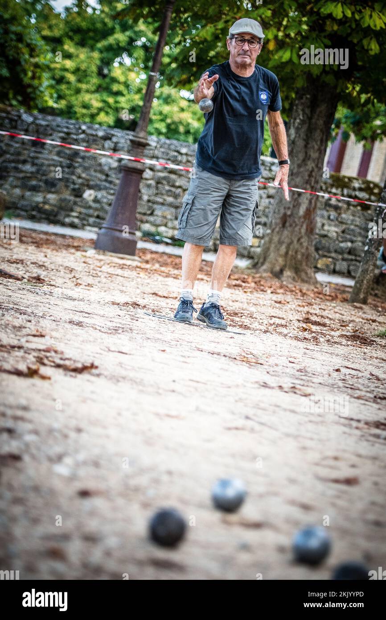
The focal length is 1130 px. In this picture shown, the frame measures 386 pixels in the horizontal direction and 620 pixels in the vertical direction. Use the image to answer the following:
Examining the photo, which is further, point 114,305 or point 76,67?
point 76,67

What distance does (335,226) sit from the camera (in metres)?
26.3

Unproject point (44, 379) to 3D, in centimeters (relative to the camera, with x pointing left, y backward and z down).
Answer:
(59, -447, 27)

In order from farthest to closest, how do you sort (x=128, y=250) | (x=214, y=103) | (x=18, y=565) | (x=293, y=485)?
(x=128, y=250)
(x=214, y=103)
(x=293, y=485)
(x=18, y=565)

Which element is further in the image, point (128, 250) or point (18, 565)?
point (128, 250)

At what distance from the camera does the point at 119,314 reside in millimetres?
8219

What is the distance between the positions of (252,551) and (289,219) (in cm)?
1576

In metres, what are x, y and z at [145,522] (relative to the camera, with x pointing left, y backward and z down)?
(0.11, -2.72, 0.51)

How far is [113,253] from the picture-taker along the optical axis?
16453 mm

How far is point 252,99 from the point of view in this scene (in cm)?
835

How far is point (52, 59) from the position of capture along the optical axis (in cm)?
3187

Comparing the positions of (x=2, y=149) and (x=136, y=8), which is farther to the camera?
(x=2, y=149)

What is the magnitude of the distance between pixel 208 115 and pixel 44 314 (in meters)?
2.31

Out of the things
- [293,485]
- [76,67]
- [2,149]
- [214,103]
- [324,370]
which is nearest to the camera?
[293,485]

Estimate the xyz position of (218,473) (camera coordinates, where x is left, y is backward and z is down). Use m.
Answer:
(-0.08, -3.37, 0.49)

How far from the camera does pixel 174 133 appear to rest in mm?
53156

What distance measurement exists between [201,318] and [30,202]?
16.1m

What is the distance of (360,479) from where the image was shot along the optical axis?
11.9ft

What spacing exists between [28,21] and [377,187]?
9.42m

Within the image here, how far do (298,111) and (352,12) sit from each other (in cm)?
333

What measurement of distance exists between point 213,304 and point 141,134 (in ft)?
25.5

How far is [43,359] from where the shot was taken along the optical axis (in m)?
5.02

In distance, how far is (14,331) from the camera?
5.82 metres
